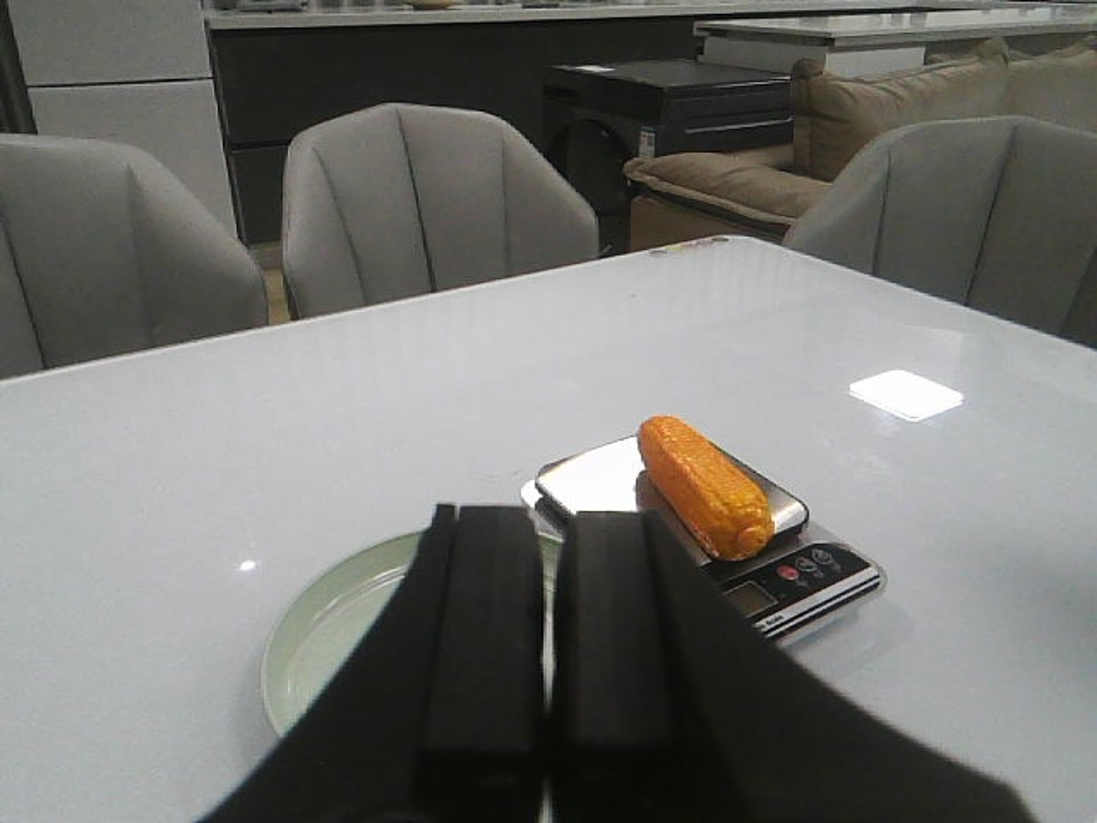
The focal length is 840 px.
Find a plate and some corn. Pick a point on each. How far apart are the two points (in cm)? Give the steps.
Plate: pixel (340, 604), depth ≈ 48.4 cm
Corn: pixel (713, 498), depth ≈ 48.2 cm
Difference in the image plane ≈ 22.3 cm
Depth difference = 48.4 - 48.2 = 0.2 cm
Straight-line distance = sqrt(difference in the image plane^2 + depth difference^2) = sqrt(22.3^2 + 0.2^2) = 22.3 cm
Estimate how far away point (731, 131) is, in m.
2.20
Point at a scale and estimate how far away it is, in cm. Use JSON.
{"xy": [809, 575], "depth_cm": 49.9}
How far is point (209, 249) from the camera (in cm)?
106.0
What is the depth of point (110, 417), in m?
0.73
